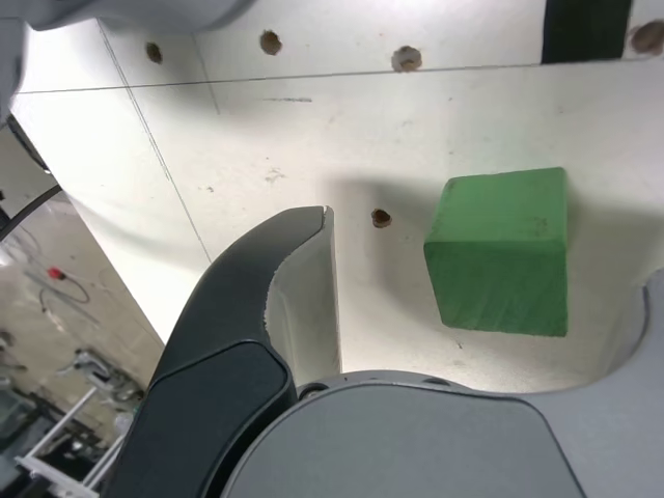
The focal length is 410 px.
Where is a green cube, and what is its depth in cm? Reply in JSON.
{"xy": [496, 241], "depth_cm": 12.0}
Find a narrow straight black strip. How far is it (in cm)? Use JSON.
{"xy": [584, 30], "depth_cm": 11.1}
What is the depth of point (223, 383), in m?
0.067
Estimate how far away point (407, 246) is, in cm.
18.7
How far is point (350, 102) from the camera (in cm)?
15.3
